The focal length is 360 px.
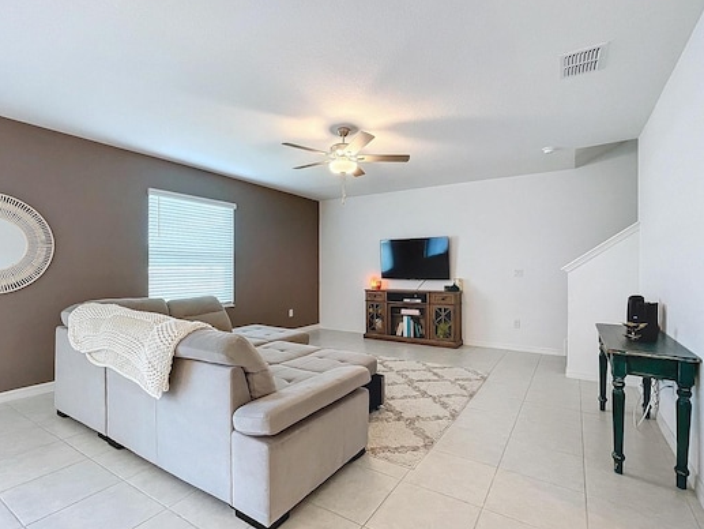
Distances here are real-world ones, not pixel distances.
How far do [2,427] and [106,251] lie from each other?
1768 mm

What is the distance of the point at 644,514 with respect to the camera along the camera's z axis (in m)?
1.71

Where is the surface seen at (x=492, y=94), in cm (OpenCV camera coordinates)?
(103, -125, 269)

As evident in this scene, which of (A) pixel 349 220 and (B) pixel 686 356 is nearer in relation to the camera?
(B) pixel 686 356

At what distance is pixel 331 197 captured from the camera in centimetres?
639

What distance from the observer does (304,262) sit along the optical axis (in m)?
6.44

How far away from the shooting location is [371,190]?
5.86m

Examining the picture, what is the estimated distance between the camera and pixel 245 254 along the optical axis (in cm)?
529

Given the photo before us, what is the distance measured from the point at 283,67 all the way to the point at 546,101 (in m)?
1.99

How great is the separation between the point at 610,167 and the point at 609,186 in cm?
23

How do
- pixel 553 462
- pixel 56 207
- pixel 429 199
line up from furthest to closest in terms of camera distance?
pixel 429 199 > pixel 56 207 > pixel 553 462

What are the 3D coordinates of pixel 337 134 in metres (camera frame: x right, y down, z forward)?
(-0.15, -1.21, 3.35)

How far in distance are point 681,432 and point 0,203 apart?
502 centimetres

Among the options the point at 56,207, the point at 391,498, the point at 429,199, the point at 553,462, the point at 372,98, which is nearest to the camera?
the point at 391,498

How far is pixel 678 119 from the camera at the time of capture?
226 cm

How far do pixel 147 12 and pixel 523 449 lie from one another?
327cm

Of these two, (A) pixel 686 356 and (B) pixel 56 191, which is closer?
(A) pixel 686 356

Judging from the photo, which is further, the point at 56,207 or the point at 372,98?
the point at 56,207

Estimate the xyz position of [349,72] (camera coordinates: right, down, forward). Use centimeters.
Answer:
(-2, -124, 234)

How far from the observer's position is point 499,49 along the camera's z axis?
7.00 ft

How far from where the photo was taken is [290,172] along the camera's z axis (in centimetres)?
470

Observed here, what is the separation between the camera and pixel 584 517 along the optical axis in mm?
1685

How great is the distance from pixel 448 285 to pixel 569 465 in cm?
352
